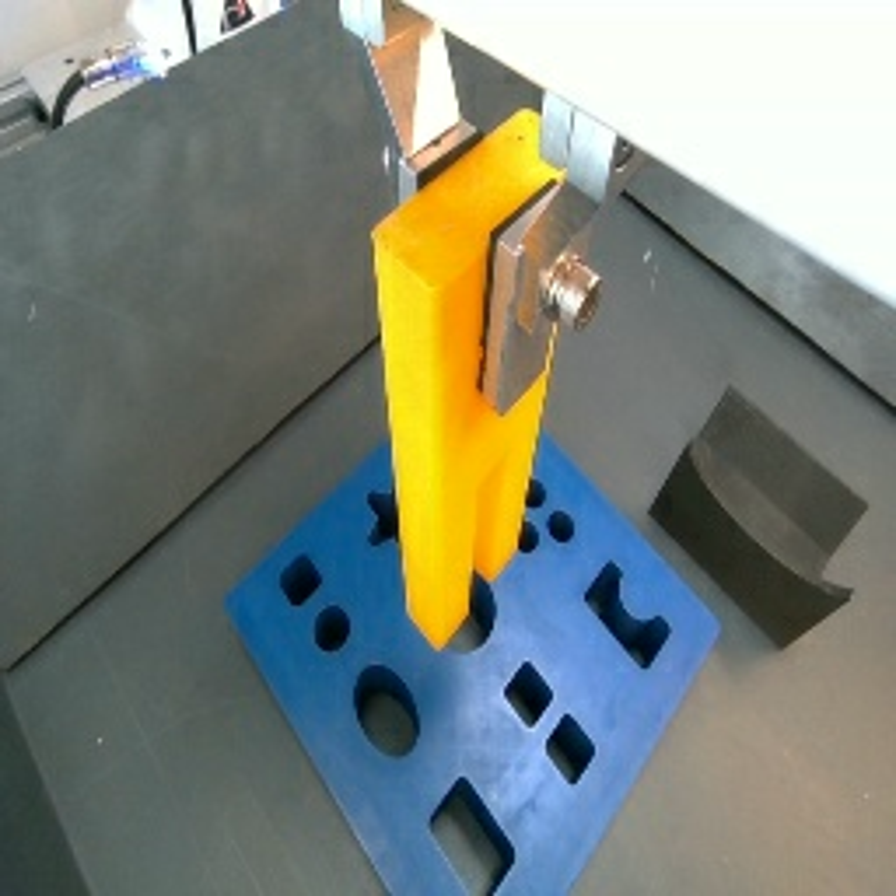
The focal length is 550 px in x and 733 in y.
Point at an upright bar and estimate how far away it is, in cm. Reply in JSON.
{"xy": [456, 386], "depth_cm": 13.7}
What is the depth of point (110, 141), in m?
0.329
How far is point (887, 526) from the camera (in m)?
0.445
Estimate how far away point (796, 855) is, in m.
0.344
